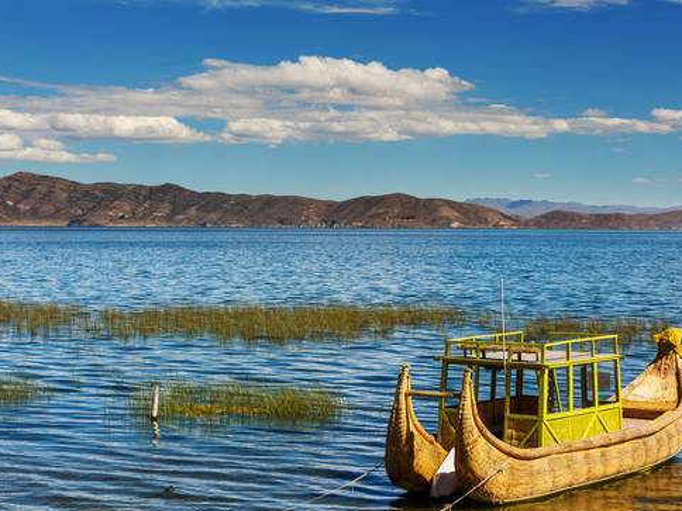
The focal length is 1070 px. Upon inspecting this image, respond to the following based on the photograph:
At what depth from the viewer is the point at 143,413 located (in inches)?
1212

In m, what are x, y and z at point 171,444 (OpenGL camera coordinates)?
(-4.35, -4.84, -27.20)

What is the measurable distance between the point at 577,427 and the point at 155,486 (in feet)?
31.2

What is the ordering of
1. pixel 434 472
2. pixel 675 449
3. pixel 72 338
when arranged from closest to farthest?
pixel 434 472 → pixel 675 449 → pixel 72 338

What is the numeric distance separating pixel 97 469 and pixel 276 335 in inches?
1035

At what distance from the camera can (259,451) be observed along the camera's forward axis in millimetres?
26719

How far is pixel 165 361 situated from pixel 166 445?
1527cm

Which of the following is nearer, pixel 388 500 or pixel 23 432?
pixel 388 500

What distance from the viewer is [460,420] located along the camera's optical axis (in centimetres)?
2100

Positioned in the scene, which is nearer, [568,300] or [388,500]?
[388,500]

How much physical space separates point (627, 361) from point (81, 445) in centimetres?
2503

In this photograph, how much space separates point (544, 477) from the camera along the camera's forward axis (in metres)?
22.4

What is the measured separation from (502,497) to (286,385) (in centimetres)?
1513

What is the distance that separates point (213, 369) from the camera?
39931 millimetres

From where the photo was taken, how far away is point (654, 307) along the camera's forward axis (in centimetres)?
7065

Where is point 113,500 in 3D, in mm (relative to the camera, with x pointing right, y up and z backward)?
(-4767, -5137, -22219)

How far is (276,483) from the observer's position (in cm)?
2392

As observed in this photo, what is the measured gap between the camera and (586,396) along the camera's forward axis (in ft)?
85.1

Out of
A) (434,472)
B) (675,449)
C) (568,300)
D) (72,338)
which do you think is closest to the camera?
(434,472)

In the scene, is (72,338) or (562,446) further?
(72,338)

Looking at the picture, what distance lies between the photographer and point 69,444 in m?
27.0

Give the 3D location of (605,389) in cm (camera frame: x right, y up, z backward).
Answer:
(665, -337, -2707)

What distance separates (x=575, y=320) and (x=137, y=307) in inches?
1036
